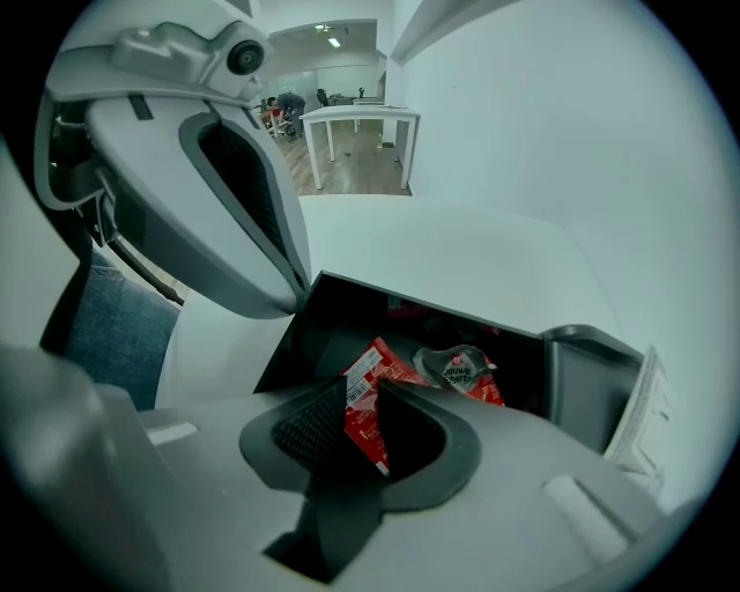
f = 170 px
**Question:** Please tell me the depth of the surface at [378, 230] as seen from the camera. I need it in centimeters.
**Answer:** From where the picture was taken, the surface at [378, 230] is about 19.7 cm away.

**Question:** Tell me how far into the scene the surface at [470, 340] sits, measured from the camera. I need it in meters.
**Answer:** The range from the camera to the surface at [470, 340] is 0.088 m.

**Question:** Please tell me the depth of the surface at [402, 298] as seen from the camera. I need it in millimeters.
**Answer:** In this image, the depth of the surface at [402, 298] is roughly 82 mm.

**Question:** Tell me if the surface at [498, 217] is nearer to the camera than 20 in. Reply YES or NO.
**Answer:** YES

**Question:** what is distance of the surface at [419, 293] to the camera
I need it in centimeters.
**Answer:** The camera is separated from the surface at [419, 293] by 15.6 cm.

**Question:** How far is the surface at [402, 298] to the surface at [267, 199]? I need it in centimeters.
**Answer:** As the crow flies, the surface at [402, 298] to the surface at [267, 199] is 8.1 cm.

